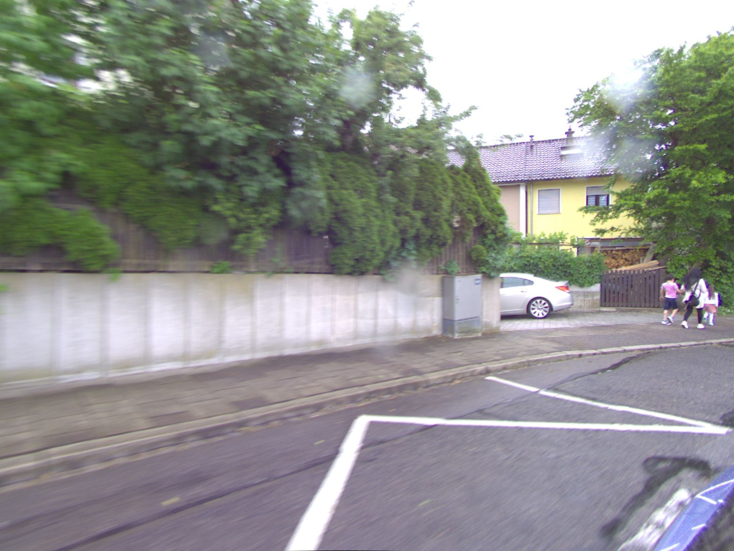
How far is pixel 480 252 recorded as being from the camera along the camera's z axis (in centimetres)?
968

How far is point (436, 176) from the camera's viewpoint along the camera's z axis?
8165mm

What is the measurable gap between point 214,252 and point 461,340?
4.78 metres

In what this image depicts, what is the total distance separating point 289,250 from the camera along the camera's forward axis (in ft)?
23.0

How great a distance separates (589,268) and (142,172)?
1482 cm

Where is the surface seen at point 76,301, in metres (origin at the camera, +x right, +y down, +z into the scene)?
(-3.31, 0.28, 5.04)

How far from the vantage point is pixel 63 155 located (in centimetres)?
458

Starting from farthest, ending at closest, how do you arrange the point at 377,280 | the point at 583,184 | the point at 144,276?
the point at 583,184 > the point at 377,280 > the point at 144,276

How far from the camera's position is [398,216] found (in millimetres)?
7957

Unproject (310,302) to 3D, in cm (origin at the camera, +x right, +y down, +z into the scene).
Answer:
(-90, 42, 726)

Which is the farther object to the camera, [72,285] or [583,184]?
[583,184]

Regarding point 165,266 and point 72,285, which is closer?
point 72,285

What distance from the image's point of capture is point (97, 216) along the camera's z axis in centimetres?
521

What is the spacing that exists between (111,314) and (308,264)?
9.69 ft

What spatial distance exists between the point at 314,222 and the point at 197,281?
1.94 m

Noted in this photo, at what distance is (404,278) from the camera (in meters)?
8.60

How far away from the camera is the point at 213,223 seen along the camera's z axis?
585cm

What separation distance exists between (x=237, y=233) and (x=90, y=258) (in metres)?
1.88

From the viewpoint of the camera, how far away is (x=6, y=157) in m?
4.40

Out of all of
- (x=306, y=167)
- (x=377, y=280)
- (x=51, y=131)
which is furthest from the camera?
(x=377, y=280)

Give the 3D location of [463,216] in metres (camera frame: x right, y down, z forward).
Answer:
(1.92, -1.15, 9.26)

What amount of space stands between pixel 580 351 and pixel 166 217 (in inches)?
290

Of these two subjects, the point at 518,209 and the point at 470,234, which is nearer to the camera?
the point at 470,234
